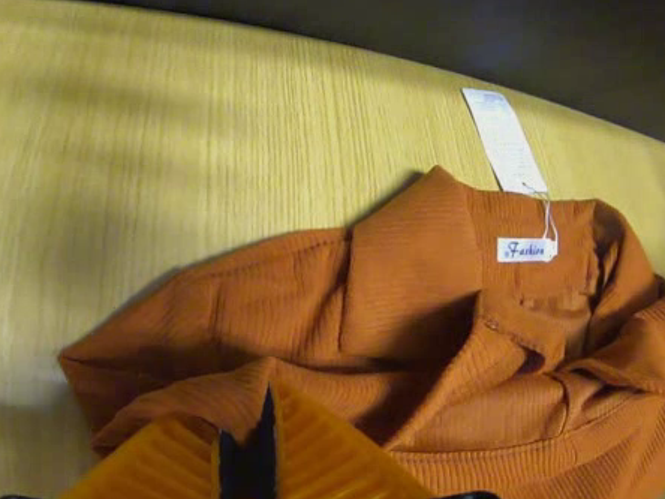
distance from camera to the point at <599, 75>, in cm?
About 27 cm
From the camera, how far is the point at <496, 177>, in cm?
About 28 cm
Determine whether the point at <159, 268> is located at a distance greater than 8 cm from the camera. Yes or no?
Yes
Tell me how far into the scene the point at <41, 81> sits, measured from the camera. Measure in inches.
About 7 in
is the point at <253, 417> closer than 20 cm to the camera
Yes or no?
Yes
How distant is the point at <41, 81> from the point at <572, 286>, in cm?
About 32 cm
